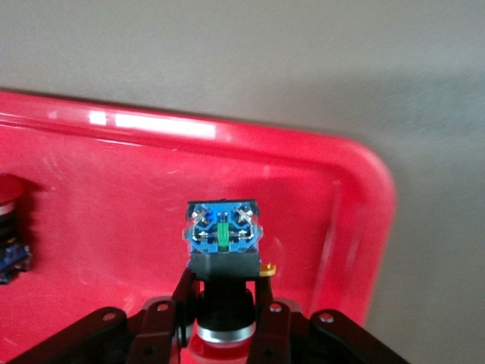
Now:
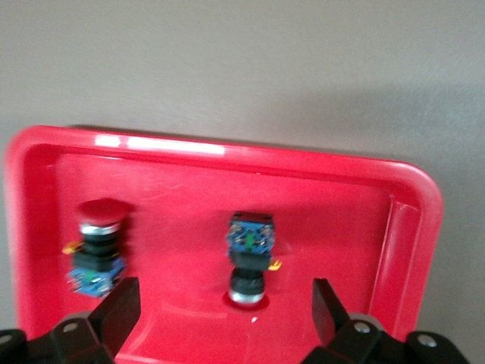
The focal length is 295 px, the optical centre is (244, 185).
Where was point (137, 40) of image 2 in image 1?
out of view
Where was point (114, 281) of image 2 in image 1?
[12, 272]
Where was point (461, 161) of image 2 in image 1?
[431, 143]
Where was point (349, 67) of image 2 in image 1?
[288, 13]
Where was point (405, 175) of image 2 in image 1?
[347, 157]
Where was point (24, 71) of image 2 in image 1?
out of view
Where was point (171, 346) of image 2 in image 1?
hidden
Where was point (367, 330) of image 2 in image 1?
on the gripper
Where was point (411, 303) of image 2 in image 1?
hidden
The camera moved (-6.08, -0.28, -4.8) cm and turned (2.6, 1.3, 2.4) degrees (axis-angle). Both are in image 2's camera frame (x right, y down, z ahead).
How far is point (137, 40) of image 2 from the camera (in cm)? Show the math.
Same point in image 1: out of view, so can't triangulate
Estimated depth: about 22.9 cm
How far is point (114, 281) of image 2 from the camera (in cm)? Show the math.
Same point in image 1: (12, 272)
Lens distortion: small
Corrected for the turn = (12, 272) rotated by (-2.6, -1.3, -2.4) degrees = (2, 299)
Parallax in x = 2 - 114 = -112 px
Pixels from centre = 2 - 244 = -242 px
Depth = (focal length * move right - pixels from centre * move ahead) / parallax = (295 * (-6.08) - (-242) * (-4.8)) / (-112) = (-1793.6 - 1161.6) / (-112) = -2955.2 / (-112) = 26.4 cm
